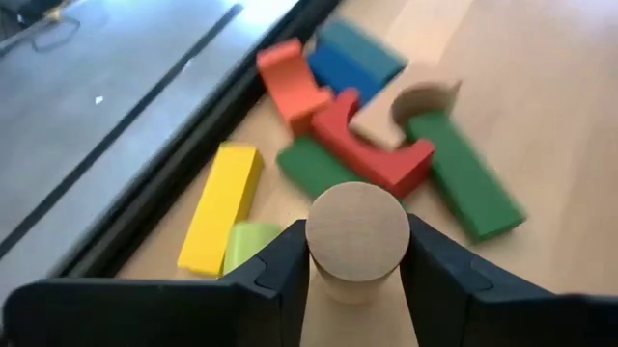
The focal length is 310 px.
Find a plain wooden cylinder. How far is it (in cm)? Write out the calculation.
Location: (357, 234)
Edge pixels: (305, 232), (409, 232)
Apparent size = 409 - 305 = 104 px
True size ≈ 2.8 cm
Distance = focal length × true size / apparent size = 310 × 2.8 / 104 = 8.3 cm
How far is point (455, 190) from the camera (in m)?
0.155
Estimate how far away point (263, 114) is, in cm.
21.9
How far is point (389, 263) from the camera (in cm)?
8.3
